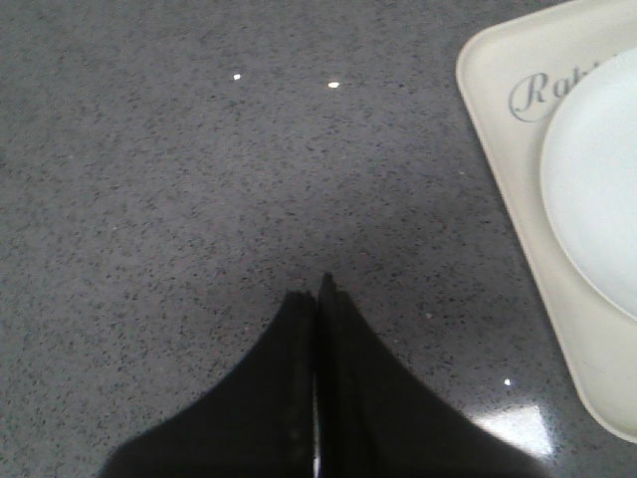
### How far is point [78, 64] from me, looking through this camera in centimeters? A rough figure will do.
41 centimeters.

### How far is point [448, 162] from where the picture was taken in centimeters? A rough figure will do.
33 centimeters.

### the depth at point [51, 198] in centimeters? A rough figure will do.
38 centimeters.

### Estimate how far from the lens point [399, 326] is. Report lengths in centimeters. A rough figure will do.
31 centimeters.

### What distance separates point [393, 182] from the camera in centimeters? A rough figure will do.
34 centimeters.

### Camera-to-point [128, 340] range in centimeters? A rough figure will do.
34 centimeters.

